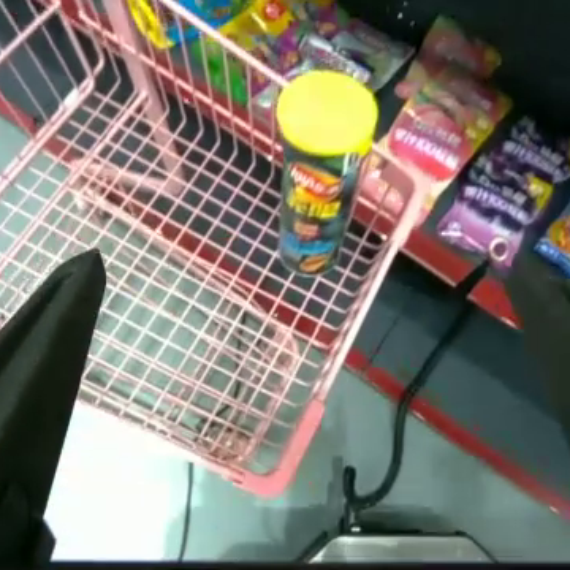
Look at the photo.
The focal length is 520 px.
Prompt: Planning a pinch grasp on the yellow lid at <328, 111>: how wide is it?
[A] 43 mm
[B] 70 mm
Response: [B] 70 mm

